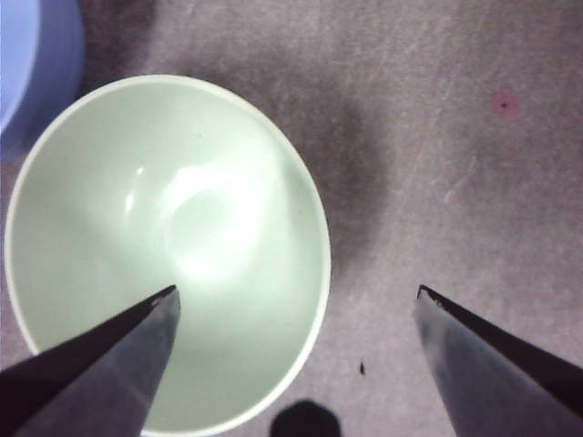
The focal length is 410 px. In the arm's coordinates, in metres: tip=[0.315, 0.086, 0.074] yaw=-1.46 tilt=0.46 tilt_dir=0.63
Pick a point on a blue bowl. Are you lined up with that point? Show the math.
Blue bowl: at (41, 41)
Going straight down, the gripper lands at: (310, 288)
Error right in the picture ~ -0.110 m
Error up in the picture ~ 0.097 m
Picture right, in the arm's axes = (cos(yaw), sin(yaw)) = (cos(-1.46), sin(-1.46)) = (0.111, -0.994)
Picture up, in the arm's axes = (-sin(yaw), cos(yaw)) = (0.994, 0.111)
Move = error right * picture right + error up * picture up = -0.110 * (0.111, -0.994) + 0.097 * (0.994, 0.111) = (0.084, 0.120) m
Goal = tip + move = (0.315, 0.086) + (0.084, 0.120) = (0.399, 0.206) m
Distance to move = sqrt(0.084**2 + 0.120**2) = 0.146 m
Lined up (within 0.02 m)? 0.146 >= 0.02, so no
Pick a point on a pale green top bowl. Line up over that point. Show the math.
Pale green top bowl: at (160, 182)
Going straight down, the gripper lands at: (310, 288)
Error right in the picture ~ -0.085 m
Error up in the picture ~ 0.045 m
Picture right, in the arm's axes = (cos(yaw), sin(yaw)) = (cos(-1.46), sin(-1.46)) = (0.111, -0.994)
Picture up, in the arm's axes = (-sin(yaw), cos(yaw)) = (0.994, 0.111)
Move = error right * picture right + error up * picture up = -0.085 * (0.111, -0.994) + 0.045 * (0.994, 0.111) = (0.035, 0.089) m
Goal = tip + move = (0.315, 0.086) + (0.035, 0.089) = (0.350, 0.175) m
Distance to move = sqrt(0.035**2 + 0.089**2) = 0.096 m
Lined up before moving (within 0.02 m)? 0.096 >= 0.02, so no
